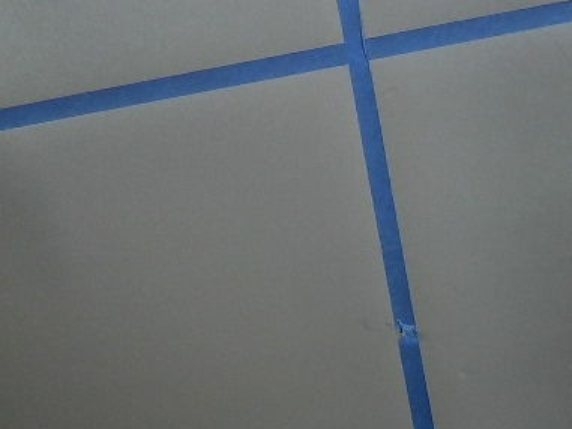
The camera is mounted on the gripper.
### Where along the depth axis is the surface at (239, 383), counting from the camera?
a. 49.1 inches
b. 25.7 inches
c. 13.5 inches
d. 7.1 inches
c

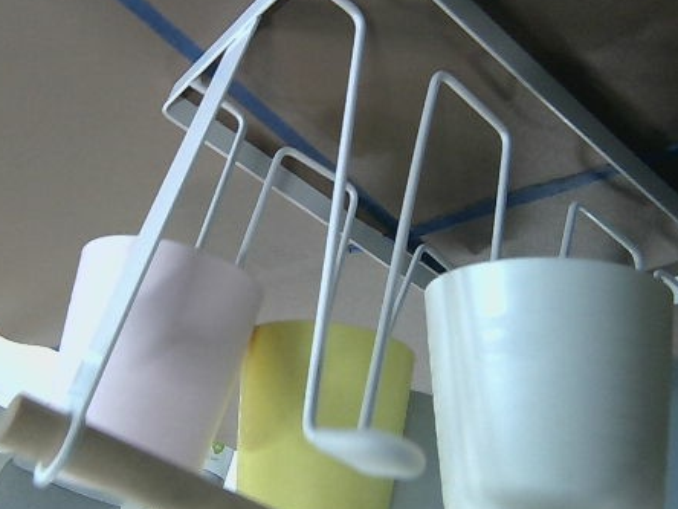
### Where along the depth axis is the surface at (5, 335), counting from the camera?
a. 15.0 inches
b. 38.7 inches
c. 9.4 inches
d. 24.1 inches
d

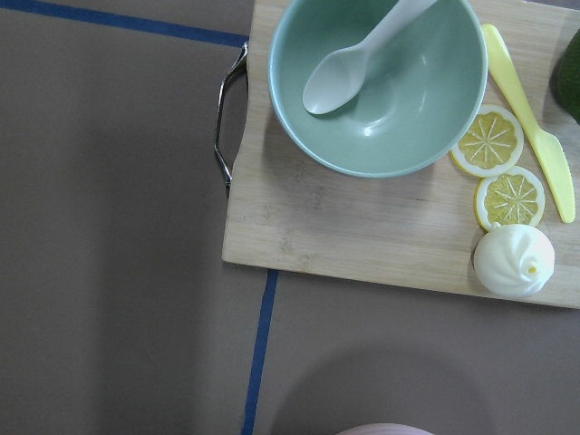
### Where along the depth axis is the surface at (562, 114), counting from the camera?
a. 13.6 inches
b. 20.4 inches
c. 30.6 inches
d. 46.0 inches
a

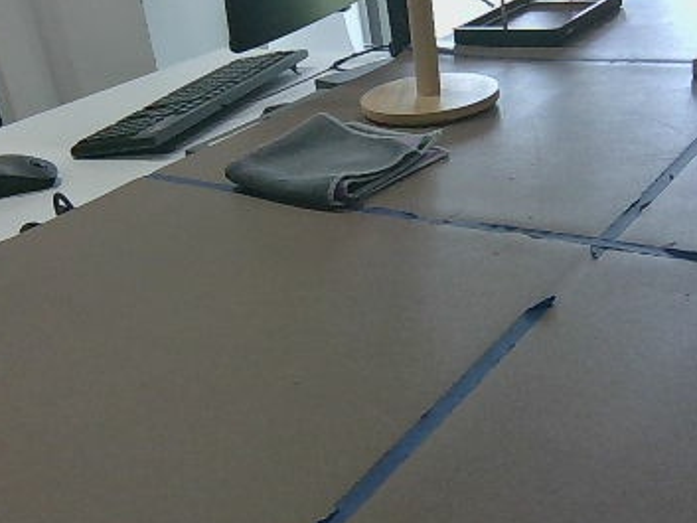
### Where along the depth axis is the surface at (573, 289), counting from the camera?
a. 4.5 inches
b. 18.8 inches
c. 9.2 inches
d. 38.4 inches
b

